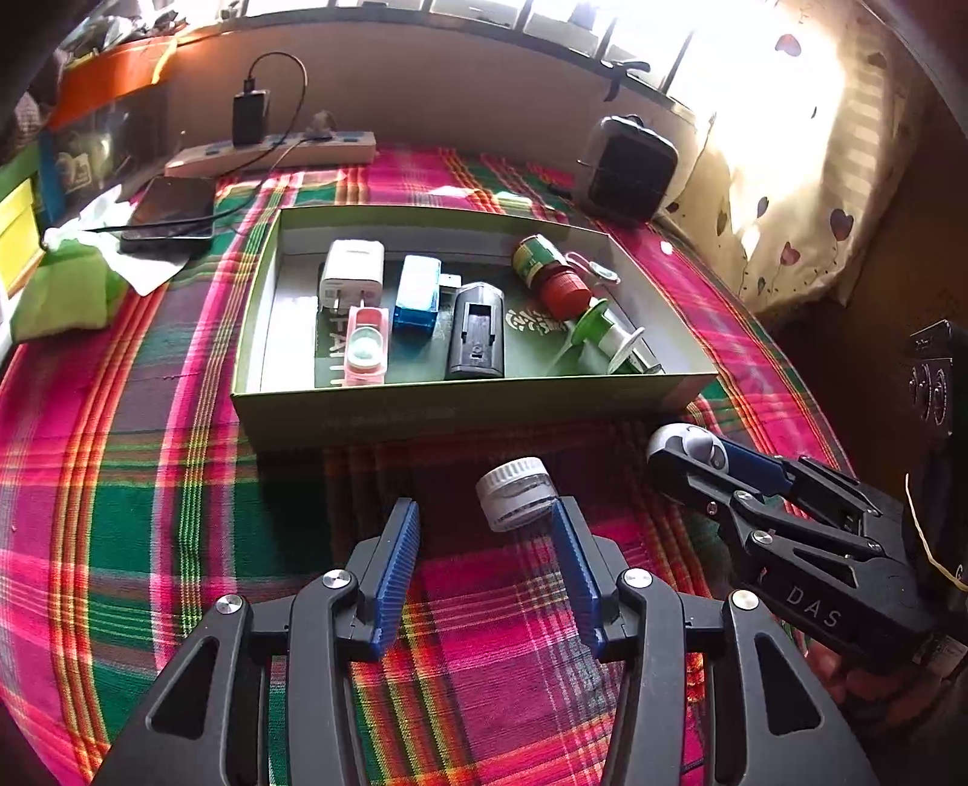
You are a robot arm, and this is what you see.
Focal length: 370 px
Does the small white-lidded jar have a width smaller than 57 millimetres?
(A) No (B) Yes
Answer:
B
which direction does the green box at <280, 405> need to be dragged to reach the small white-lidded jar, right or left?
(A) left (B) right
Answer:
B
